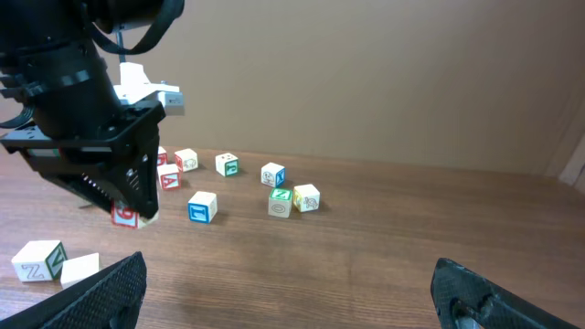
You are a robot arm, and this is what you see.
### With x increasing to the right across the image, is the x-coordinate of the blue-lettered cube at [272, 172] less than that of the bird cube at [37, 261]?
no

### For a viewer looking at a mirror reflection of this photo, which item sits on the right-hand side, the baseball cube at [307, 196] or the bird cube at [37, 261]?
the bird cube

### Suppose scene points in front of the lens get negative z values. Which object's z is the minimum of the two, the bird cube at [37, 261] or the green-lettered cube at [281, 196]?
the green-lettered cube

